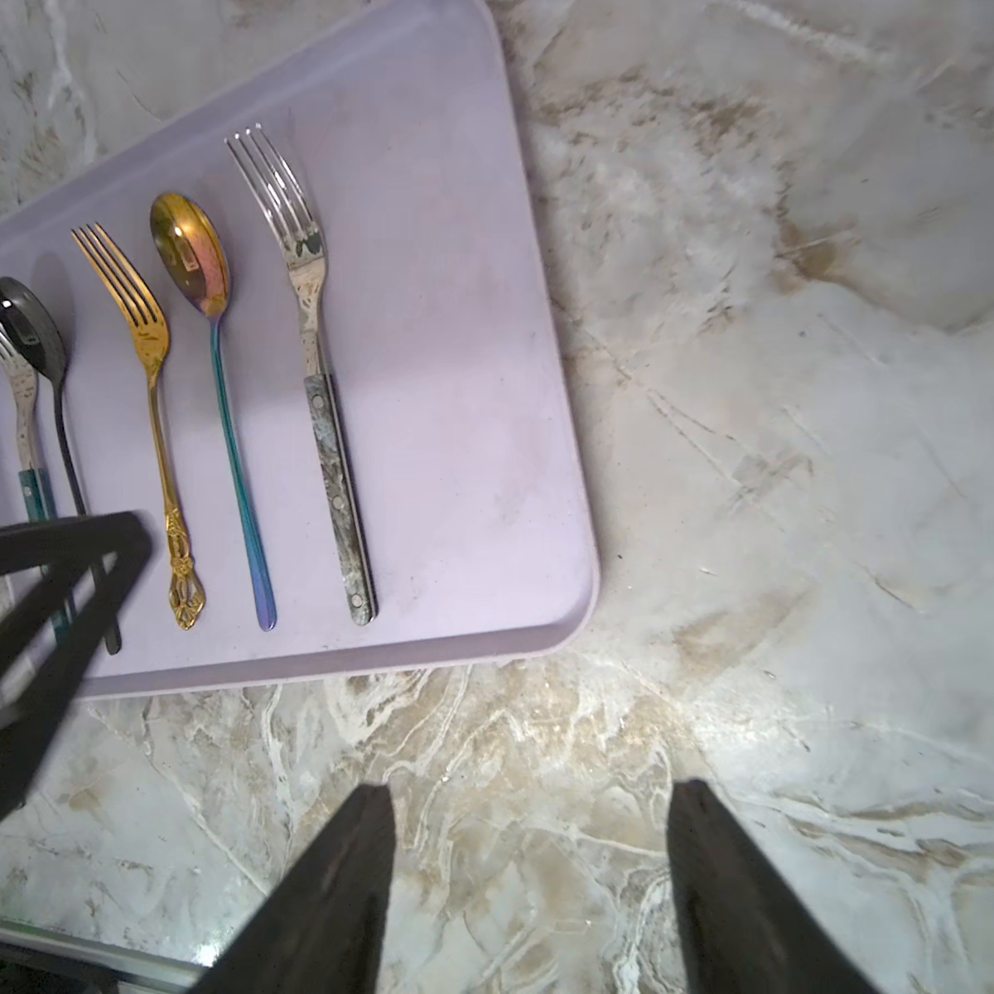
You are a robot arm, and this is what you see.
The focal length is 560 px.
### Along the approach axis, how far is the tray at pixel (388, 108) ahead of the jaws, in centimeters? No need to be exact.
Looks like 23 centimeters.

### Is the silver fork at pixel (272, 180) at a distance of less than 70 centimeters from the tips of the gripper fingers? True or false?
True.

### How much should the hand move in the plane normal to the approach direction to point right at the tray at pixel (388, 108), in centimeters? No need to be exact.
To center the tray at pixel (388, 108) on the tool axis, the gripper moves 7 centimeters left and 12 centimeters up.

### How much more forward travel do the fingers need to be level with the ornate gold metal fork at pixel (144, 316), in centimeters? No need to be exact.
About 24 centimeters along the axis.

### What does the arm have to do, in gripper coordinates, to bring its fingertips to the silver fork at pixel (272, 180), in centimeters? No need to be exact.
It's 13 centimeters left, 9 centimeters up and 24 centimeters forward.

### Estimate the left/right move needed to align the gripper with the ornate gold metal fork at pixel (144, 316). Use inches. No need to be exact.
Roughly 8 inches left.

